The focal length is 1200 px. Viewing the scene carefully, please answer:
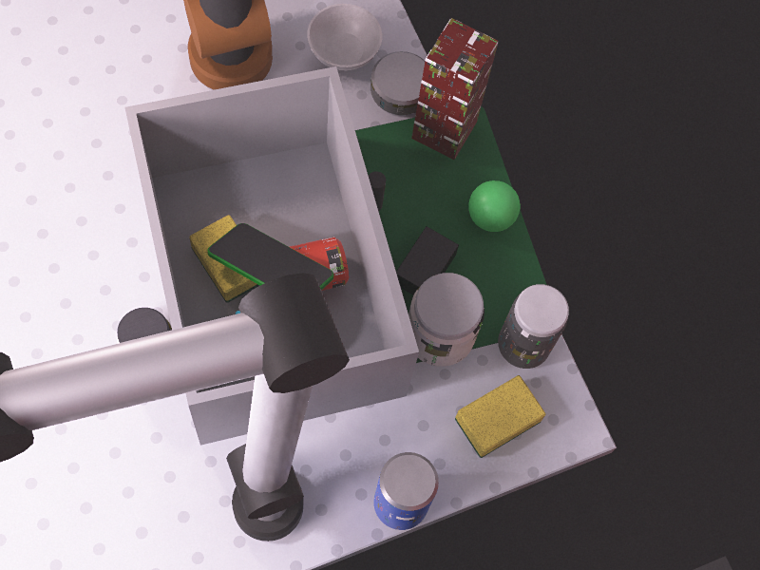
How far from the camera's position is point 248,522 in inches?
54.49

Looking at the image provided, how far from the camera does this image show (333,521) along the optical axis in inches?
56.13

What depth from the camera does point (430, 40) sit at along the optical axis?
2.618 metres

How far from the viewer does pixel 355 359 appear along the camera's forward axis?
132.5 centimetres

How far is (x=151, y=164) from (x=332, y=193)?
0.238 meters

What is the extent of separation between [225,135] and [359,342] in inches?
12.39

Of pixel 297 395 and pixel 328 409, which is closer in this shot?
pixel 297 395

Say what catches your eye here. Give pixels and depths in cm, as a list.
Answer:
- jar (533,326): 139.5 cm
- bowl (344,36): 167.9 cm

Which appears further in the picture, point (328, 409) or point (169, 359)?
point (328, 409)

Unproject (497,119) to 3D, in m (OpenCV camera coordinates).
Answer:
(0.250, -0.354, 2.553)

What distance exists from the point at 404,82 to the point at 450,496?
1.840ft

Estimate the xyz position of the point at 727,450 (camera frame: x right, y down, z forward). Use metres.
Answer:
(0.669, 0.320, 2.306)

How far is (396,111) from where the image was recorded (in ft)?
5.341

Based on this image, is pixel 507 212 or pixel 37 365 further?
pixel 507 212

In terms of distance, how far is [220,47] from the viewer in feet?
5.074

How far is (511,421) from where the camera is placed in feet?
4.759

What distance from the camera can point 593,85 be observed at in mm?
2600

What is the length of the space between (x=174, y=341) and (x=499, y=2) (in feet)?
6.388
